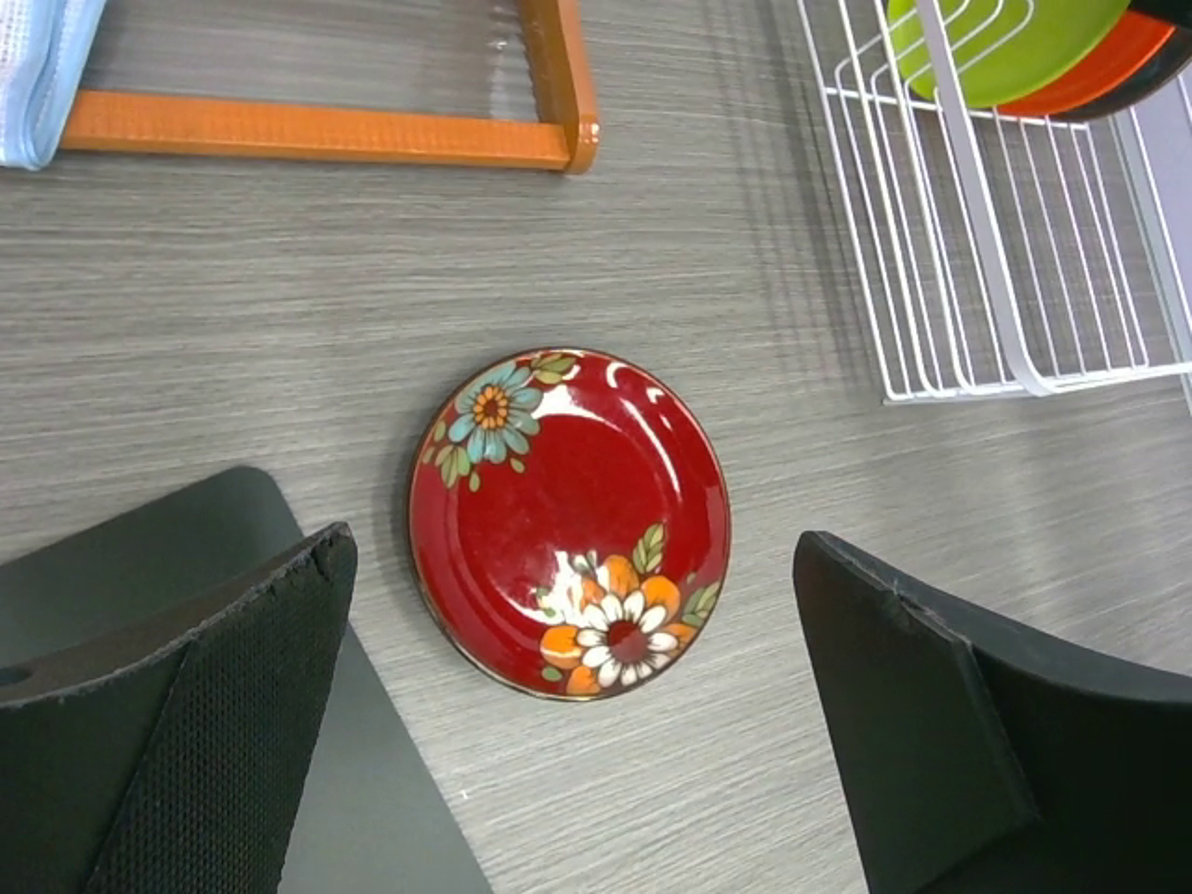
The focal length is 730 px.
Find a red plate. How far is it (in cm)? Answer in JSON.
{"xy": [568, 522], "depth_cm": 33.6}
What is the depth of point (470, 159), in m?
0.336
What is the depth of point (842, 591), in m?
0.123
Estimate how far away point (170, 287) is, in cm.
29.2
